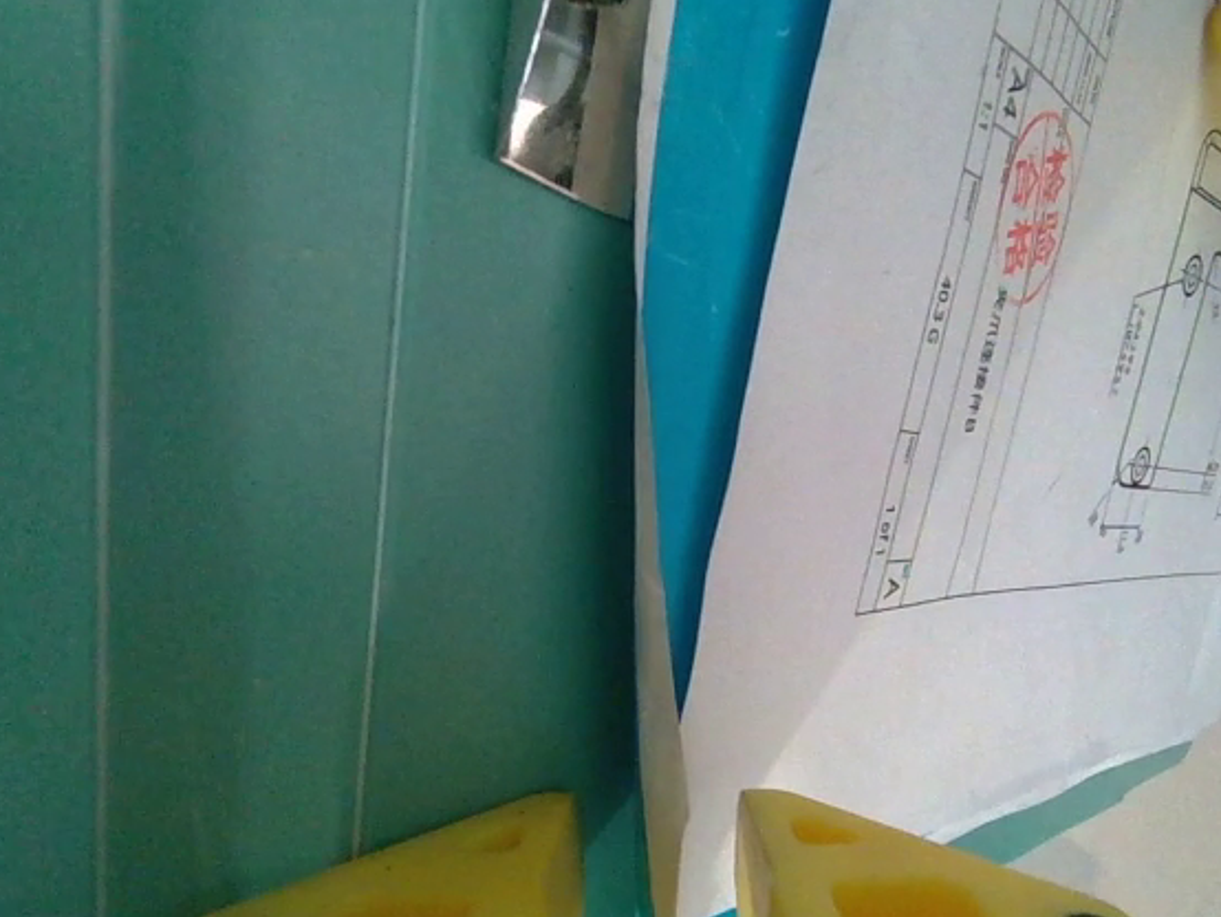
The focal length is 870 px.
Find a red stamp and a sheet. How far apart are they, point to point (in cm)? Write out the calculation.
Red stamp: pixel (1043, 159), depth: about 11.7 cm
Sheet: pixel (1047, 358), depth: about 13.1 cm
Gap across the image: about 2.6 cm
Depth gap = 13.1 - 11.7 = 1.4 cm
Straight-line distance = sqrt(gap across the image^2 + depth gap^2) = sqrt(2.6^2 + 1.4^2) = 3.0 cm
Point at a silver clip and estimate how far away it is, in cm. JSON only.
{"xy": [578, 42], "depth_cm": 7.1}
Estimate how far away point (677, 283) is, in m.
0.083
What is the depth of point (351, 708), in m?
0.076
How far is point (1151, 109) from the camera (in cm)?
13.2
